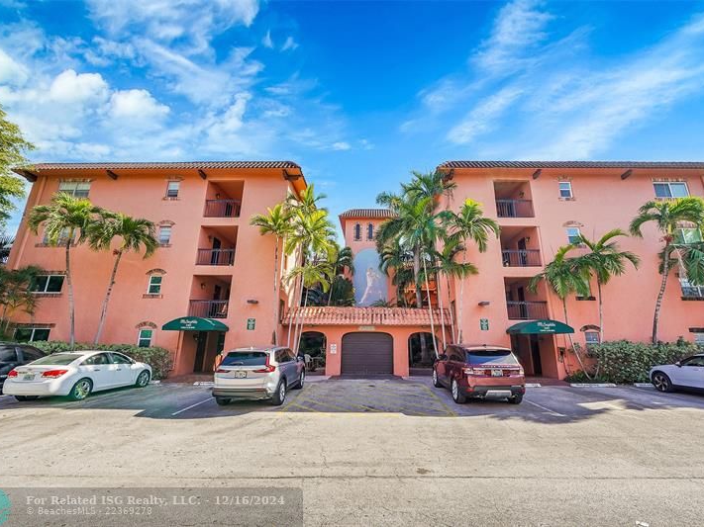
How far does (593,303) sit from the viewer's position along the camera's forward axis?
14.9m

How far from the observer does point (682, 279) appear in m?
14.9

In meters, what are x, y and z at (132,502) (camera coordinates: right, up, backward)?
(-2.74, -3.01, -3.86)

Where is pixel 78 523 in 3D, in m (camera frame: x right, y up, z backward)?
(-2.98, -2.86, -3.40)

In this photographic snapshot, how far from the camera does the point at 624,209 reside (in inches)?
642

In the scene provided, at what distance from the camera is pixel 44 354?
12.2m

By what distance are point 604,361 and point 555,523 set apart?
44.2 feet

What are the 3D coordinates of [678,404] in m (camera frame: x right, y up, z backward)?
(10.40, -4.50, -8.77)

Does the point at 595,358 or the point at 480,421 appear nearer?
the point at 480,421

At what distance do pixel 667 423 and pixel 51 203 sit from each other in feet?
93.2

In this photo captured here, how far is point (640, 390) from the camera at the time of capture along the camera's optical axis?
37.0 feet

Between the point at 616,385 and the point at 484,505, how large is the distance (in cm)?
1365

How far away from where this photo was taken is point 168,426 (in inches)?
281

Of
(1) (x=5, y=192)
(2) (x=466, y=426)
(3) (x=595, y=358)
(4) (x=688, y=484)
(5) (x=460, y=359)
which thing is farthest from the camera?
(1) (x=5, y=192)

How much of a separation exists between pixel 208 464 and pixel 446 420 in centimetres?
541

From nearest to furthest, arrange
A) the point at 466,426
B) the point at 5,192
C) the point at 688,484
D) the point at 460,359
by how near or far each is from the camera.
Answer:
the point at 688,484 → the point at 466,426 → the point at 460,359 → the point at 5,192

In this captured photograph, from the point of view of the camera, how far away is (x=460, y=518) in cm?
330

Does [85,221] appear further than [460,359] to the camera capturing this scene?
Yes

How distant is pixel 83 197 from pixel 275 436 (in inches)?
812

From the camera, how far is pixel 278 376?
8.99 metres

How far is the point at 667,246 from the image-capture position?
14.2 m

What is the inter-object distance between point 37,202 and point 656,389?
1304 inches

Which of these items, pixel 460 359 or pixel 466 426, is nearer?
pixel 466 426
